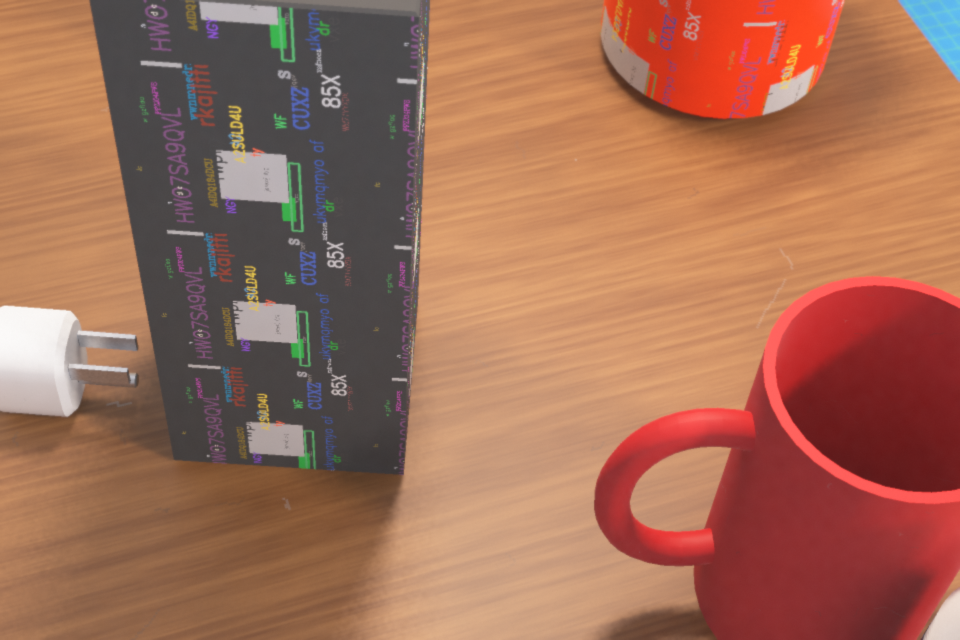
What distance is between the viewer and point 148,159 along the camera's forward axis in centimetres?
37.4

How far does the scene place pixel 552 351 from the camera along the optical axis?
51.5 centimetres

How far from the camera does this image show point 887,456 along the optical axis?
45.5 centimetres

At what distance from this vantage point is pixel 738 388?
510mm

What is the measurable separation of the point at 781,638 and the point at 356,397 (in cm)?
13.8

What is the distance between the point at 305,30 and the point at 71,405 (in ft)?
0.616

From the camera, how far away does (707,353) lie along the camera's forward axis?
1.701 ft

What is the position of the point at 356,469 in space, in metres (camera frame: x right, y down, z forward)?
(-0.038, 0.046, 0.480)

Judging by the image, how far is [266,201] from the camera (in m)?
0.384

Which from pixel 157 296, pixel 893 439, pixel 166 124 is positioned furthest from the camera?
pixel 893 439

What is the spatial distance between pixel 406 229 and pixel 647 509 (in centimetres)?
14.0

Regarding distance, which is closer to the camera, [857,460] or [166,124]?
[166,124]

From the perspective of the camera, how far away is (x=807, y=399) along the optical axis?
442mm

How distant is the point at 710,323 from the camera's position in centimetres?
52.6

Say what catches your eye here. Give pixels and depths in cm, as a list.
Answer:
- plug (53, 361): 46.3 cm

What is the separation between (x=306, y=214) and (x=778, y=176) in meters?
0.241

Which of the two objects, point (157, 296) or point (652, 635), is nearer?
point (157, 296)

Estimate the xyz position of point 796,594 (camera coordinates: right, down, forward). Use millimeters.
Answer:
(84, 73, 409)
